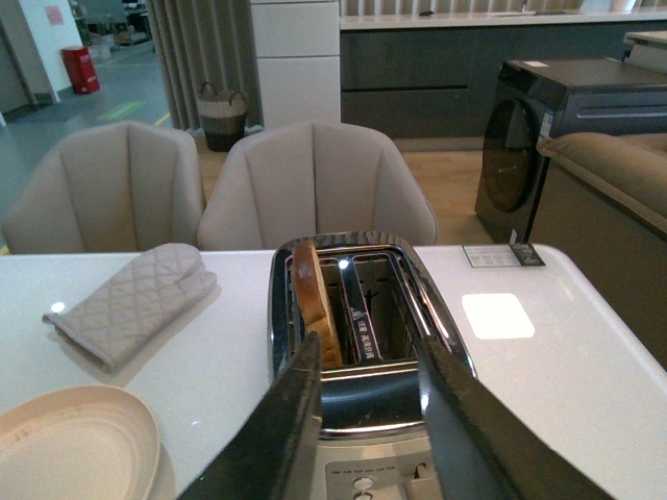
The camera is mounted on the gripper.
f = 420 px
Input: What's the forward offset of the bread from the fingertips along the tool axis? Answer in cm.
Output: around 20.8 cm
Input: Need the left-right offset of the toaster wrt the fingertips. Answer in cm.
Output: right: 5.1 cm
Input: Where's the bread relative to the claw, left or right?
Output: left
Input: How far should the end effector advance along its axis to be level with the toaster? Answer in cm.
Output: around 29.3 cm
